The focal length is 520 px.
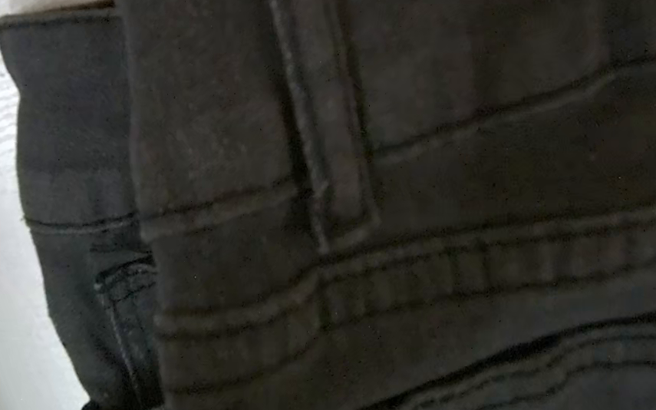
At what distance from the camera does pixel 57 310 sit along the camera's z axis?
0.453 ft

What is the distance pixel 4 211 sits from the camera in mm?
145

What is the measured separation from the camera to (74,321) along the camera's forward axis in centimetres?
13.9

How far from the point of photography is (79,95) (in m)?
0.128

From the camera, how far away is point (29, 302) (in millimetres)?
157
